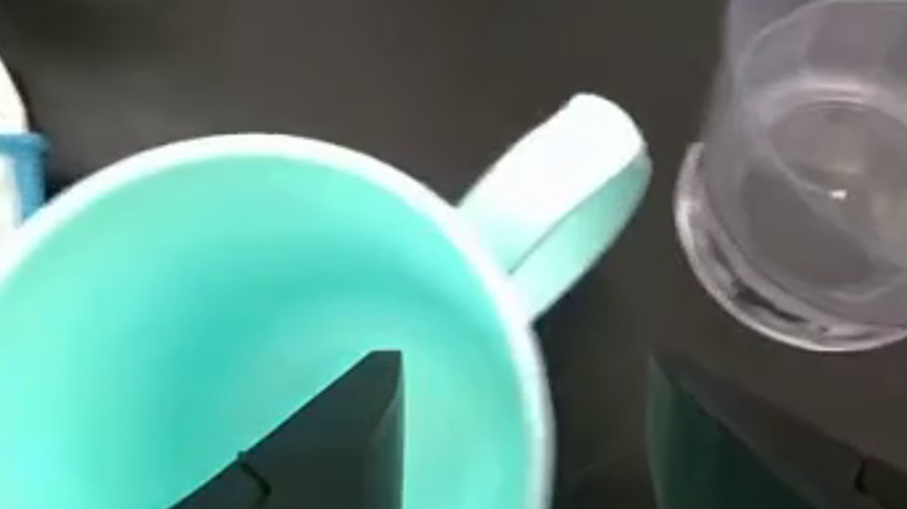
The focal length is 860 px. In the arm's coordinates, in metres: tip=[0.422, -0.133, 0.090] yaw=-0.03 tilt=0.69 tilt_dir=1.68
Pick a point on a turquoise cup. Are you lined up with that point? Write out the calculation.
Turquoise cup: pixel (246, 259)
Where the gripper would land if lowered straight down: (528, 394)
Gap right in the image ≈ -0.047 m
Gap up in the image ≈ 0.026 m
Image right, in the arm's axes = (cos(yaw), sin(yaw)) = (cos(-0.03), sin(-0.03)) = (1.000, -0.030)
Image up, in the arm's axes = (-sin(yaw), cos(yaw)) = (0.030, 1.000)
Move = gap right * image right + gap up * image up = -0.047 * (1.000, -0.030) + 0.026 * (0.030, 1.000) = (-0.046, 0.027) m
New position = tip + move = (0.422, -0.133) + (-0.046, 0.027) = (0.376, -0.106) m
Distance to move = sqrt((-0.046)^2 + 0.027^2) = 0.053 m
Lined up (within 0.02 m)? 0.053 >= 0.02, so no
